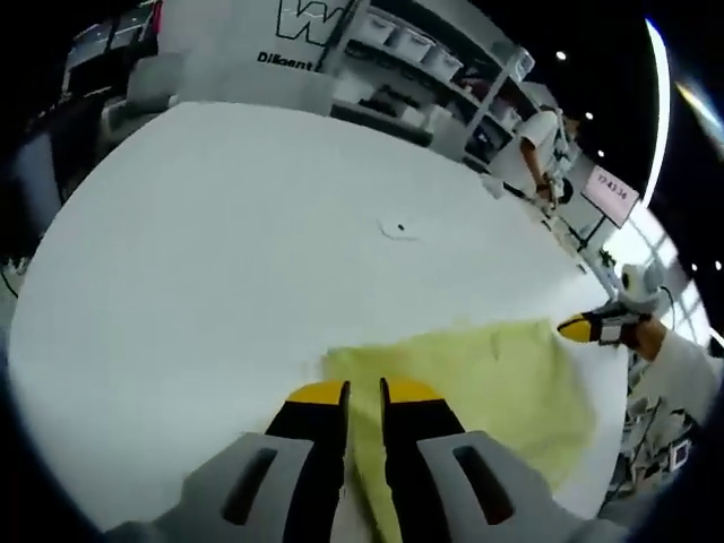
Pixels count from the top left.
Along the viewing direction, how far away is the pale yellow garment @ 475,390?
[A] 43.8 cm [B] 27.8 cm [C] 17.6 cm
C
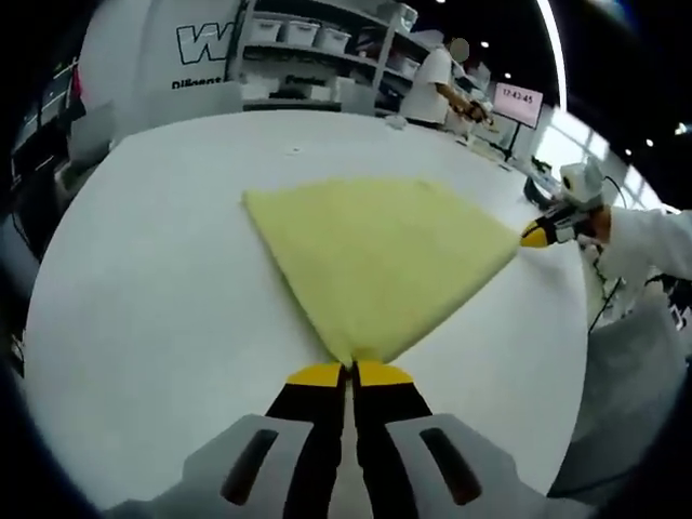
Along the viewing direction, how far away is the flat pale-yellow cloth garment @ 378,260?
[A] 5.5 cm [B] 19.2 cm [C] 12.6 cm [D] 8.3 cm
B
